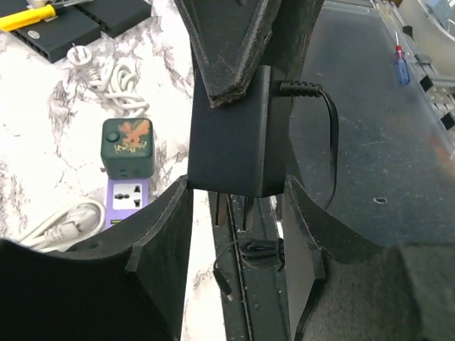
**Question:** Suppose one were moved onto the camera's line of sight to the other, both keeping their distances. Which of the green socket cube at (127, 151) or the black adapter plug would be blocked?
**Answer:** The green socket cube.

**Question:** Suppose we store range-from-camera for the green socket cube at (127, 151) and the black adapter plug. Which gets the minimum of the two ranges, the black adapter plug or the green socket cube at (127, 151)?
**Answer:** The black adapter plug.

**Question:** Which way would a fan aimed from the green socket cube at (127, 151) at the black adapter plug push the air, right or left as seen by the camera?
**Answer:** Right.

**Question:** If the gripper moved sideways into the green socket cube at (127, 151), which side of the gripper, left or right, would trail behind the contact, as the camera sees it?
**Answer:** Right.

